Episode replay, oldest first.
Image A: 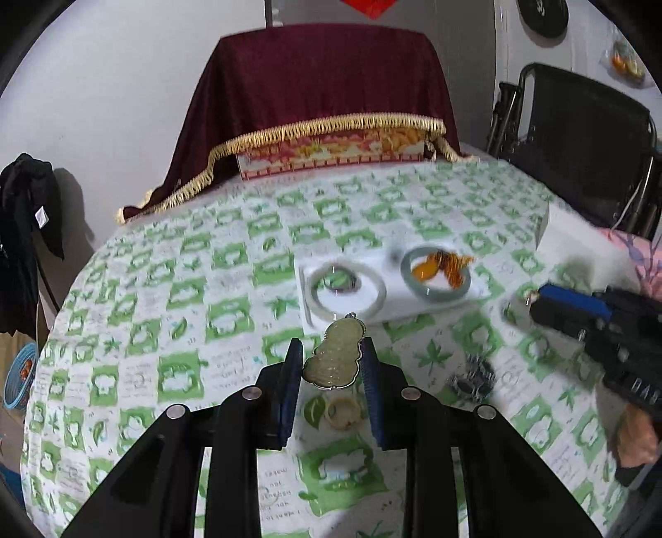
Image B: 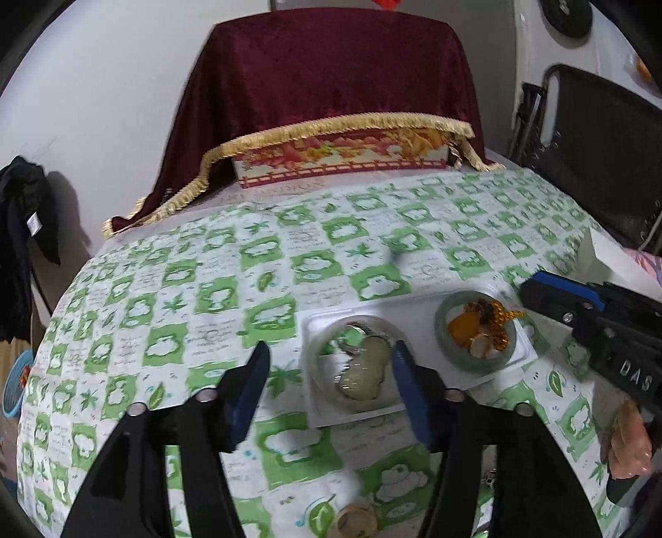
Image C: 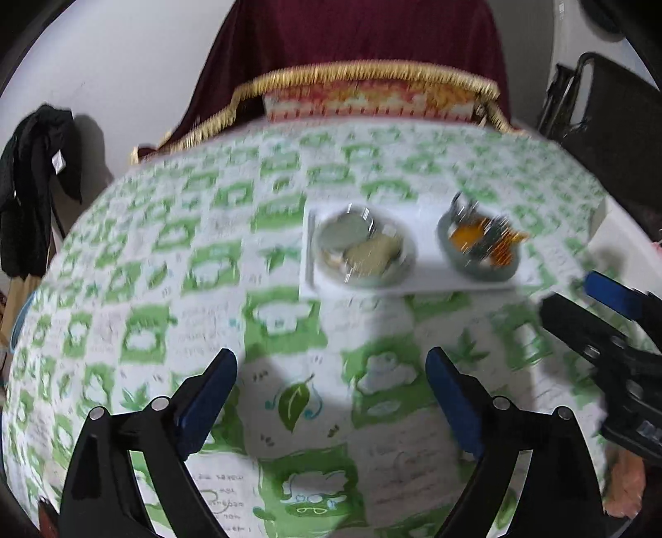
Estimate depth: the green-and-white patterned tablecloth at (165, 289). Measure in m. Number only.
0.152

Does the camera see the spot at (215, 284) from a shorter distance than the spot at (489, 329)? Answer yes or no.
no

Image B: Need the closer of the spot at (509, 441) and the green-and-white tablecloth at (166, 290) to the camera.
spot at (509, 441)

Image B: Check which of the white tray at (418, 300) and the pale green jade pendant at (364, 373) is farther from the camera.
white tray

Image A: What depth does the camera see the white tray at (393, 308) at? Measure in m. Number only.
0.210

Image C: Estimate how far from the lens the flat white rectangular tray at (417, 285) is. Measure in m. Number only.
0.152

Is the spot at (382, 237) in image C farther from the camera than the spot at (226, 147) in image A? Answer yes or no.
no

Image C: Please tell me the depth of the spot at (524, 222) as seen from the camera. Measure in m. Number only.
0.186

